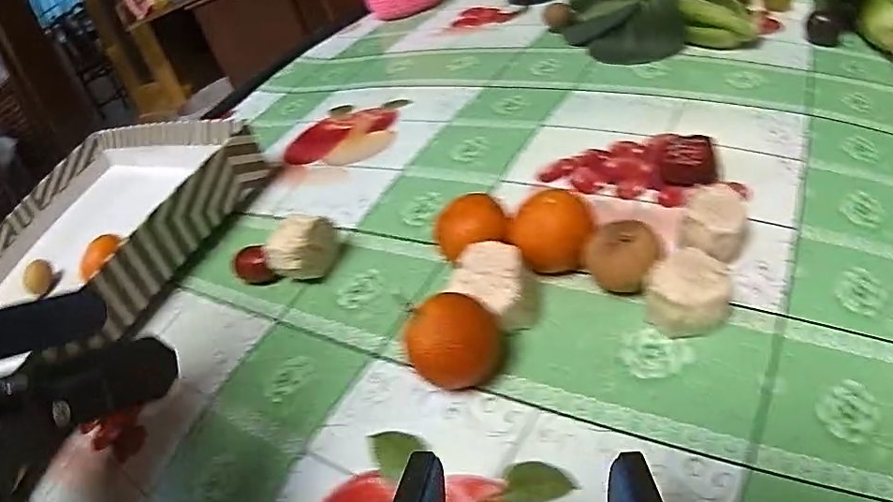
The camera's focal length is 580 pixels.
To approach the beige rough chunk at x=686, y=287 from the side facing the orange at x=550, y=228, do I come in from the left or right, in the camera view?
left
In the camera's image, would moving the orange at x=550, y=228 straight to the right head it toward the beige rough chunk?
yes
